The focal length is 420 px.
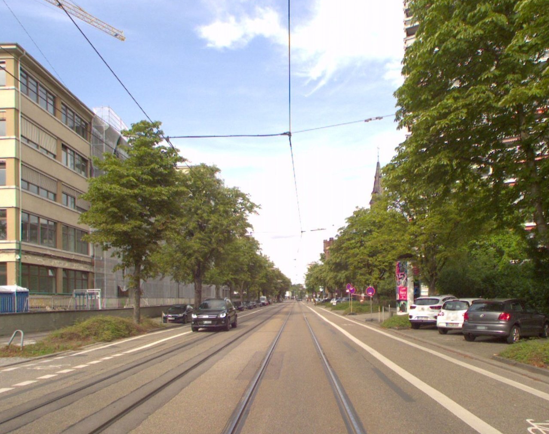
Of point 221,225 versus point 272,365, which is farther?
point 221,225

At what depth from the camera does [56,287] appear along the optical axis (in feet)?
125

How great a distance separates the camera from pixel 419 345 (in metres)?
12.9

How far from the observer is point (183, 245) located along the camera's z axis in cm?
3265

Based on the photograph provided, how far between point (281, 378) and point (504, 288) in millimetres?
20709

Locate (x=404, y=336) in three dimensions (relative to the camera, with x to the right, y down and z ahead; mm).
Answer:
(5487, 4901, 16825)

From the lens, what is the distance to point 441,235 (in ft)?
78.7

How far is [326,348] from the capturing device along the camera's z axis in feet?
39.7

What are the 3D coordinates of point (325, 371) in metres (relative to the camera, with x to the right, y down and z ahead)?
(1.08, 3.13, 8.17)

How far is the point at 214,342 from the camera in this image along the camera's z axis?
47.4 ft

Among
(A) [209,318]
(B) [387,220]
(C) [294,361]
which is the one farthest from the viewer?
(B) [387,220]

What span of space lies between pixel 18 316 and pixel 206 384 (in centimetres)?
1580

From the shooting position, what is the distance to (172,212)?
2492 cm

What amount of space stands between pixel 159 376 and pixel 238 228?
25628 millimetres

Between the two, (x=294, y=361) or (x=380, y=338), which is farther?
(x=380, y=338)

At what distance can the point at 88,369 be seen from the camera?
9.33 m

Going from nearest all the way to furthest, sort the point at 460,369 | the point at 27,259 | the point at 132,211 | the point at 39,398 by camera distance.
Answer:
1. the point at 39,398
2. the point at 460,369
3. the point at 132,211
4. the point at 27,259

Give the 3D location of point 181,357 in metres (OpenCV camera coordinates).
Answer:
(-2.48, 3.71, 10.75)

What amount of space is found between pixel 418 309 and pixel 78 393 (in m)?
16.2

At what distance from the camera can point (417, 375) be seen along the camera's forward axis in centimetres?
779

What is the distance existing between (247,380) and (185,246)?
26.5 metres

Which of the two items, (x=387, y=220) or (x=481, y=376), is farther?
(x=387, y=220)

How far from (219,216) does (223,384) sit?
92.0 feet
